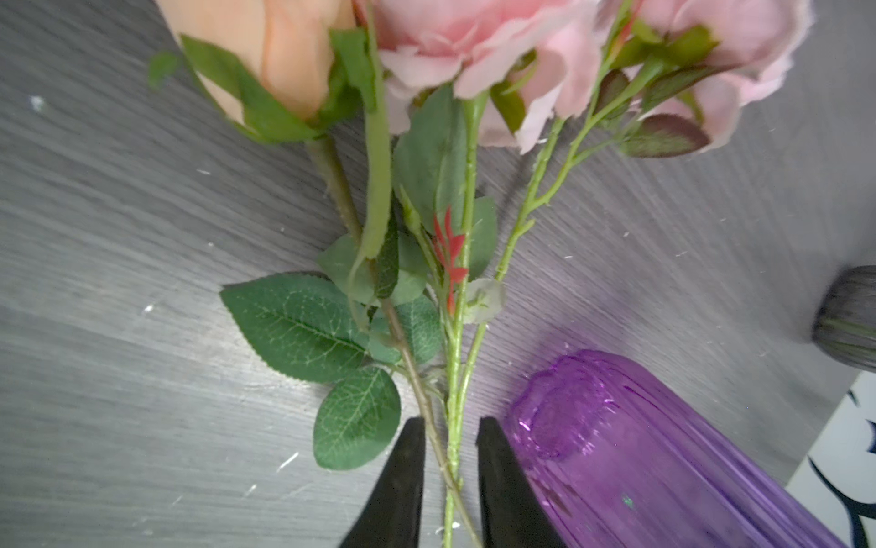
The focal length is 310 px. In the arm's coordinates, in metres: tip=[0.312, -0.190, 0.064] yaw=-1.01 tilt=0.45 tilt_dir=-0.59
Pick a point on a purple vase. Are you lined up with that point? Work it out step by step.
Purple vase: pixel (637, 476)
Where the gripper would land: (404, 358)
Gap right in the picture ≈ 0.080 m
Gap up in the picture ≈ -0.040 m
Picture right, in the arm's axes = (cos(yaw), sin(yaw)) = (cos(-1.01), sin(-1.01)) = (0.532, -0.847)
Picture up, in the arm's axes = (-sin(yaw), cos(yaw)) = (0.847, 0.532)
Move = gap right × picture right + gap up × picture up = 0.080 × (0.532, -0.847) + (-0.040) × (0.847, 0.532) = (0.009, -0.089) m
Goal = tip + move = (0.312, -0.190) + (0.009, -0.089) = (0.321, -0.279) m
Distance to move = √(0.009² + (-0.089)²) = 0.089 m
Lined up (within 0.02 m)? 0.089 ≥ 0.02, so no
